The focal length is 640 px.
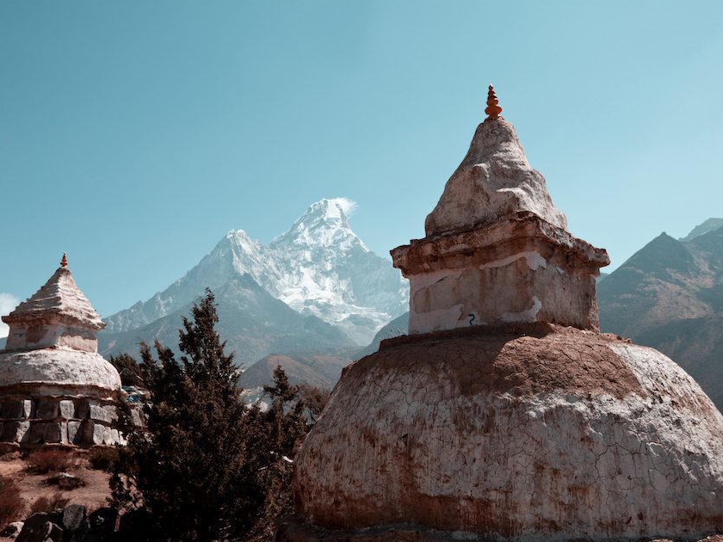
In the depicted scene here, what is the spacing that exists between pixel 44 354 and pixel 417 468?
1806cm

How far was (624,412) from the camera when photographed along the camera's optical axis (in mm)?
5170

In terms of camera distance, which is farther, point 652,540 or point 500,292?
point 500,292

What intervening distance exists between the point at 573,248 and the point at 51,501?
12.6 metres

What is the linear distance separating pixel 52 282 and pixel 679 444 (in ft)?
70.3

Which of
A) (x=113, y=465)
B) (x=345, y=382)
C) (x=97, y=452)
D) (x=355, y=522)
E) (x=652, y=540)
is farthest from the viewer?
(x=97, y=452)

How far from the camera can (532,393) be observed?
5200mm

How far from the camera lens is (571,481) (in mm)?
4789

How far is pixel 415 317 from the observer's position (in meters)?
6.99

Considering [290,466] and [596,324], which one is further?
[290,466]

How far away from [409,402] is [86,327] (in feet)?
61.1

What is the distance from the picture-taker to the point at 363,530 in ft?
17.6

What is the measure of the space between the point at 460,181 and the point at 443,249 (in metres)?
0.97

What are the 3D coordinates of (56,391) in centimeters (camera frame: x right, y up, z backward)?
(-912, -362, -1946)

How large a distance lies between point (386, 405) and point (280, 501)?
19.3ft

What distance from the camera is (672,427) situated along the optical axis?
5.27 meters

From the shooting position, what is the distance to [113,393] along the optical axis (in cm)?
2045

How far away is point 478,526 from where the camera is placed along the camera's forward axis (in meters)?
4.83

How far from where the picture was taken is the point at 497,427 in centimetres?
508

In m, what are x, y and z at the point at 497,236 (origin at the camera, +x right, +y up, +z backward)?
(1.34, 0.34, -6.25)

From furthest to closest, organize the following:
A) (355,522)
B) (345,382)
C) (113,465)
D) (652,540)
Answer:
(113,465) → (345,382) → (355,522) → (652,540)

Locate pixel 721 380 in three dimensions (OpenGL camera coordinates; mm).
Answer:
(31608, -9627, -55281)
